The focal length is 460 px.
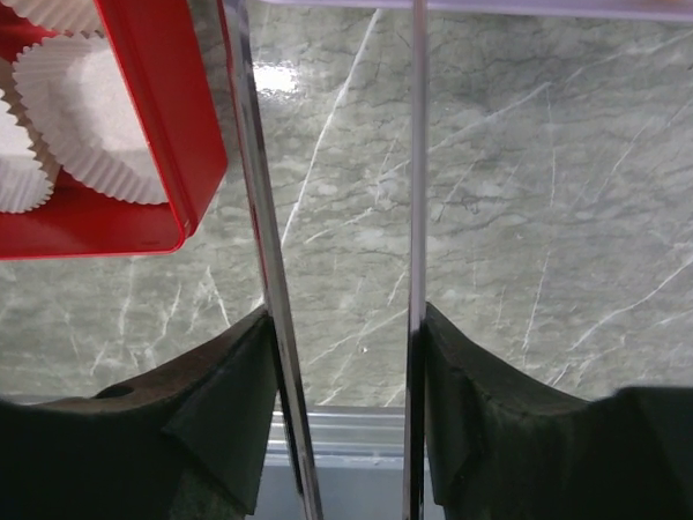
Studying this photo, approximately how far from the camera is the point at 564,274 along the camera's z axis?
27.3 centimetres

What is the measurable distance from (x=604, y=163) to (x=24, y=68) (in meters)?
0.267

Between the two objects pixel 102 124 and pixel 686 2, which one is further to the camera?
pixel 102 124

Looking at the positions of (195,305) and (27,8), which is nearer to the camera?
(27,8)

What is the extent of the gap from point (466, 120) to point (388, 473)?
359 mm

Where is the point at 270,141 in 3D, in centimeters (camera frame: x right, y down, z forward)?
(-3.8, -5.9, 22.7)

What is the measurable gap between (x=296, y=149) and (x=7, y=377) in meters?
0.319

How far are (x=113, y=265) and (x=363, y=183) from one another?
16.6 cm

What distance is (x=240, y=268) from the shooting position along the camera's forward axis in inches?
11.11

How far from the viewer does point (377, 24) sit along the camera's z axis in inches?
7.48

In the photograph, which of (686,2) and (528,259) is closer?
(686,2)

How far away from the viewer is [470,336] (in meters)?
0.313

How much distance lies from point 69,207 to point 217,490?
0.646 feet

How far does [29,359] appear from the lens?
0.353 meters

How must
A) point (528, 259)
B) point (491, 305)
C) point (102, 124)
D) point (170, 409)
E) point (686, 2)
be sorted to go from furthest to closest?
point (491, 305) → point (528, 259) → point (102, 124) → point (686, 2) → point (170, 409)

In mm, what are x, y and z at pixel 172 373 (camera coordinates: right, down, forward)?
(-33, 22, 88)

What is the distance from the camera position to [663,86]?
19.9 cm

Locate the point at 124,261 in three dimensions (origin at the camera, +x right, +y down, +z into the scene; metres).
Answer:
(-0.137, 0.001, 0.283)

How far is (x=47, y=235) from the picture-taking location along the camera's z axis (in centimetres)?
21.0

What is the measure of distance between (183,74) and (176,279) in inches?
5.69

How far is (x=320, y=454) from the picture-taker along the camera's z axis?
1.398 feet

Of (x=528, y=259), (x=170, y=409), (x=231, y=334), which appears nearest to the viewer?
(x=170, y=409)

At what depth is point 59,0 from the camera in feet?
0.595
